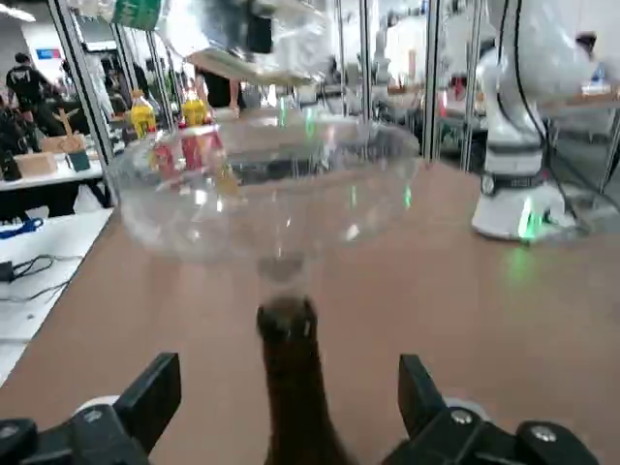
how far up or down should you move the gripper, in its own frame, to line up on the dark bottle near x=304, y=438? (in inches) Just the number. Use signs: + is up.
-2.5
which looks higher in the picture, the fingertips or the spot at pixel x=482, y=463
the fingertips
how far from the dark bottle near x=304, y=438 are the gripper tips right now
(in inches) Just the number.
3.0
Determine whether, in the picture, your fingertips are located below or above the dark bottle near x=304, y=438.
above
